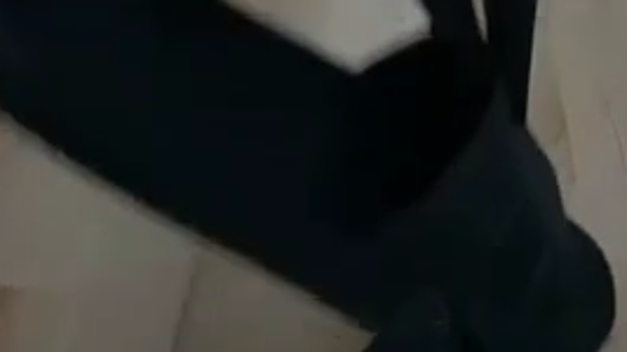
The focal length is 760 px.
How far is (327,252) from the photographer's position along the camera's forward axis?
22.0 centimetres

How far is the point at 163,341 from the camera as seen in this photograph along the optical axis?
13.02 inches

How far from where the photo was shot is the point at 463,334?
0.093 metres

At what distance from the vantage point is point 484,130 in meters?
0.234

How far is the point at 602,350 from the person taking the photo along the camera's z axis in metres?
0.336

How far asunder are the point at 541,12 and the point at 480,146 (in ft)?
1.011

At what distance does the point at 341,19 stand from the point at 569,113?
0.503ft

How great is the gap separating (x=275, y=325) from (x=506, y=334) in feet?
0.851

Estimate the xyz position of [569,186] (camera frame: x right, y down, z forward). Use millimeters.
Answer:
(139, 6, 403)

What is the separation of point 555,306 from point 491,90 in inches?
3.71

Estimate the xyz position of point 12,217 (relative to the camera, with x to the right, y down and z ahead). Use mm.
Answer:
(-140, 20, 369)

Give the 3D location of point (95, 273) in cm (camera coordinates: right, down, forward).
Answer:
(-9.8, 4.4, 35.2)

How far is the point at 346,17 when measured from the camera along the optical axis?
0.487m

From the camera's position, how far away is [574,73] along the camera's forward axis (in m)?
0.465

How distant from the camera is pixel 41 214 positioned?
371 millimetres

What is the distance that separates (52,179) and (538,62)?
0.956ft

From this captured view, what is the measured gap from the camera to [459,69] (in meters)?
0.244
